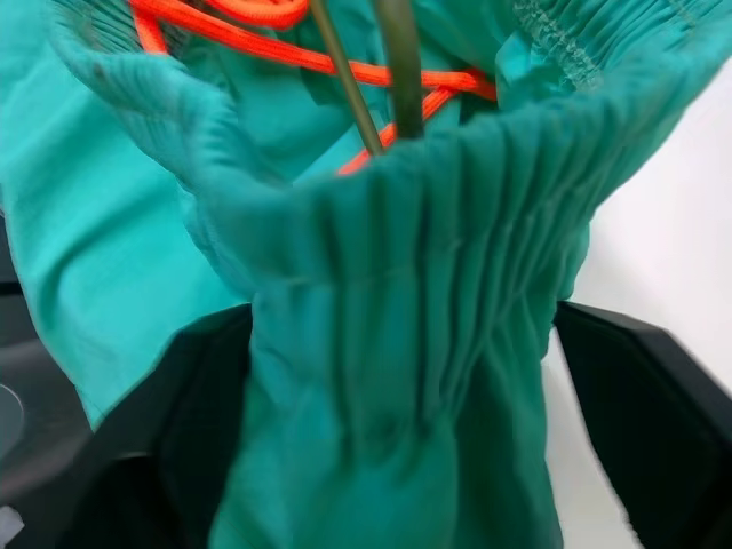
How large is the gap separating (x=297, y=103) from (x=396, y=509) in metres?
0.11

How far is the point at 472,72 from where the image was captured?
0.450ft

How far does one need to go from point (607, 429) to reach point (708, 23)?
2.83 inches

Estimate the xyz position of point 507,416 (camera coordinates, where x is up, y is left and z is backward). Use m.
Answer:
(-0.025, -0.026, -0.079)

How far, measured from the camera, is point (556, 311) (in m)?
0.09

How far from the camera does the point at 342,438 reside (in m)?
0.07

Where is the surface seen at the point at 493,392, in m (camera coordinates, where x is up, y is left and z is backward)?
(-0.021, -0.023, -0.078)

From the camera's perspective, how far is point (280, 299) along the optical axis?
68 mm

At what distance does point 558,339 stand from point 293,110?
0.318 ft

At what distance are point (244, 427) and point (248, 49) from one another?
9.8cm

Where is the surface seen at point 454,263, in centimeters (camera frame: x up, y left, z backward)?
(0.1, -1.4, -6.5)

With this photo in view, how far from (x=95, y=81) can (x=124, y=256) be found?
5.8 cm

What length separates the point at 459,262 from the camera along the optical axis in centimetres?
6.5

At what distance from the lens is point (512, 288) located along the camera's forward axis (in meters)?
0.08

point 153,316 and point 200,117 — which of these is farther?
point 153,316

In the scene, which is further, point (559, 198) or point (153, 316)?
point (153, 316)

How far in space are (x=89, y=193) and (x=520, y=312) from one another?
0.12 m

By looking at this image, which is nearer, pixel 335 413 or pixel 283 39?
pixel 335 413

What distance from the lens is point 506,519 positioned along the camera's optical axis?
0.08m

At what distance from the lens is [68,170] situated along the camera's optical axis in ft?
0.42

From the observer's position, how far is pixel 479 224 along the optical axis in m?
0.06
